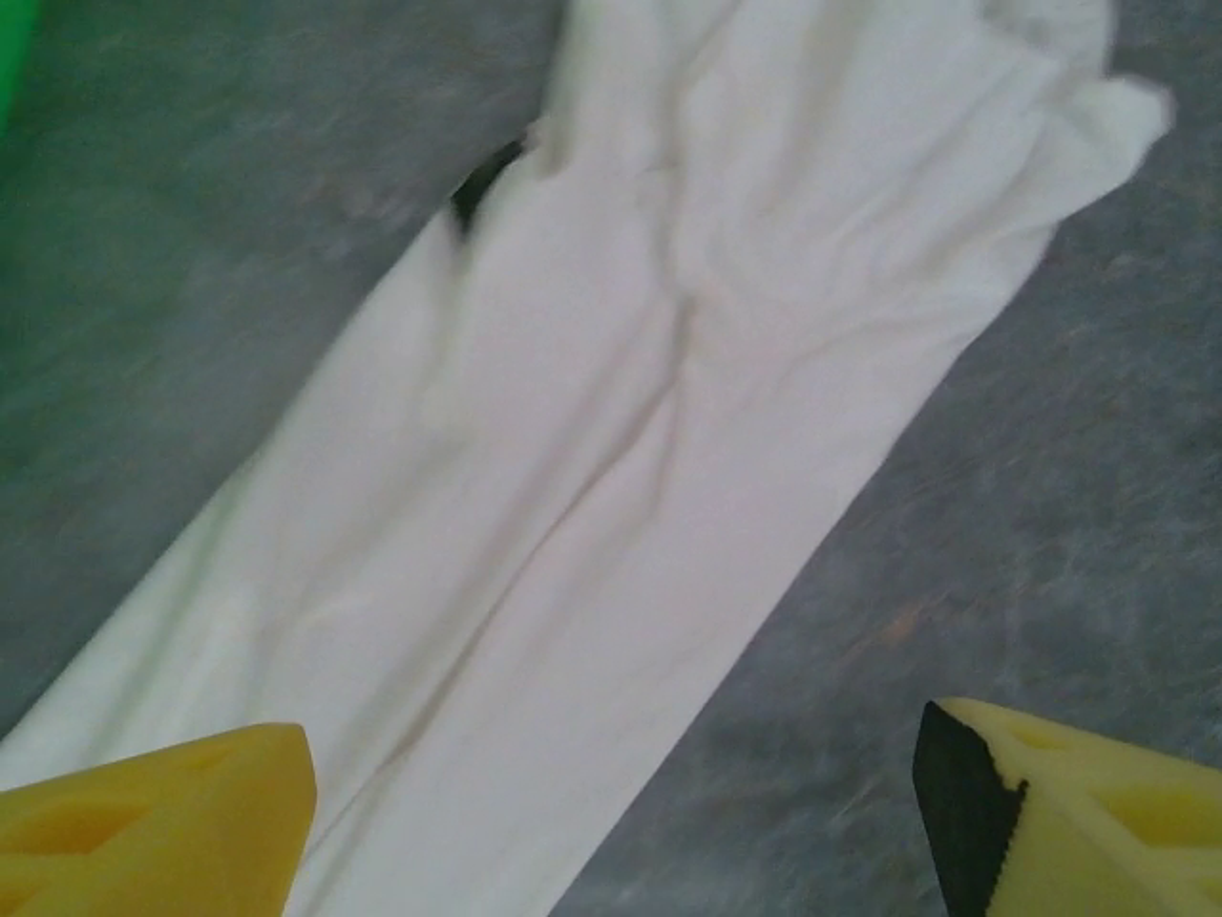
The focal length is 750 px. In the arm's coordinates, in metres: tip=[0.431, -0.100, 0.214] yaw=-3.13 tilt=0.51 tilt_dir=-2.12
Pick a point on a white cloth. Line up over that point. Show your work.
White cloth: pixel (575, 447)
Spot straight below the gripper: (467, 542)
Gap right in the image: about 0.042 m
Gap up in the image: about 0.036 m
Image right, in the arm's axes = (cos(yaw), sin(yaw)) = (cos(-3.13), sin(-3.13)) = (-1.000, -0.012)
Image up, in the arm's axes = (-sin(yaw), cos(yaw)) = (0.012, -1.000)
Move = gap right * image right + gap up * image up = 0.042 * (-1.000, -0.012) + 0.036 * (0.012, -1.000) = (-0.042, -0.037) m
Goal = tip + move = (0.431, -0.100) + (-0.042, -0.037) = (0.389, -0.137) m
Length of the move = sqrt((-0.042)^2 + (-0.037)^2) = 0.056 m
Lined up already (within 0.02 m)? 0.056 >= 0.02, so no
